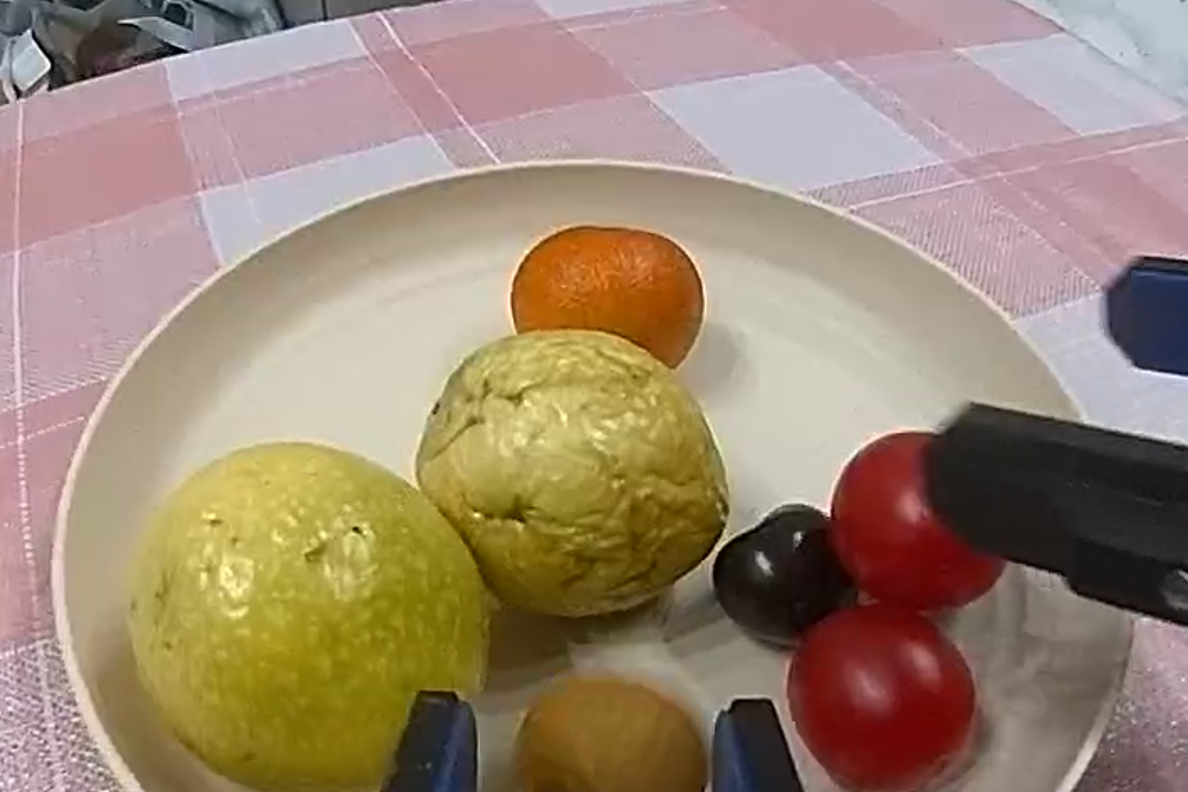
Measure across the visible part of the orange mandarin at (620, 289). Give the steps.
Actual size ≈ 3.9 cm
Edges: (519, 265), (705, 310)
Size in pixels = √((705 - 519)² + (310 - 265)²) = 191 px
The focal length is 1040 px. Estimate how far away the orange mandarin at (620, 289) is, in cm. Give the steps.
Distance = focal length × actual size / size in pixels = 1040 × 3.9 / 191 = 21.2 cm
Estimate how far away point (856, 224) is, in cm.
23.2
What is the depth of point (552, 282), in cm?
20.3
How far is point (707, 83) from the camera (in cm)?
34.3
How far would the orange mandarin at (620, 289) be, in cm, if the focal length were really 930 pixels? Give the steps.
Distance = focal length × actual size / size in pixels = 930 × 3.9 / 191 = 19.0 cm
